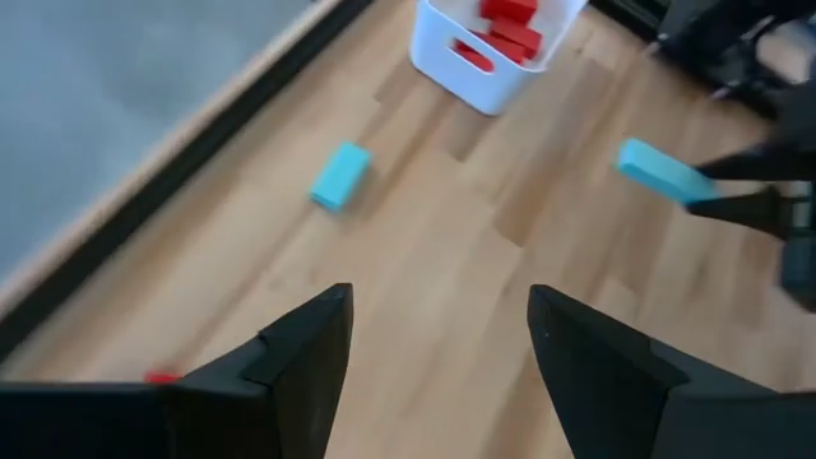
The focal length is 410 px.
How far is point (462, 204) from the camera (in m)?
0.40
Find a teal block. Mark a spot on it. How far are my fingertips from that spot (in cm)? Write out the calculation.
Where the fingertips would meet: pixel (449, 305), depth ≈ 11.0 cm
Teal block: pixel (333, 189), depth ≈ 35.7 cm
Ahead = object depth − fingertip depth = 35.7 − 11.0 = 24.7 cm
Right of the fingertips ≈ -7.7 cm
Down from the fingertips ≈ -5.7 cm
Total distance = √(ahead² + right² + down²) = √(24.7² + (-7.7)² + (-5.7)²) = 26.5 cm
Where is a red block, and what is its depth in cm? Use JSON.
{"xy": [505, 29], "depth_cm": 47.2}
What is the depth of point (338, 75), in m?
0.42
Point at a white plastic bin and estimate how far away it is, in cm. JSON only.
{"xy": [486, 89], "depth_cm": 41.2}
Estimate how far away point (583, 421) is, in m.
0.08
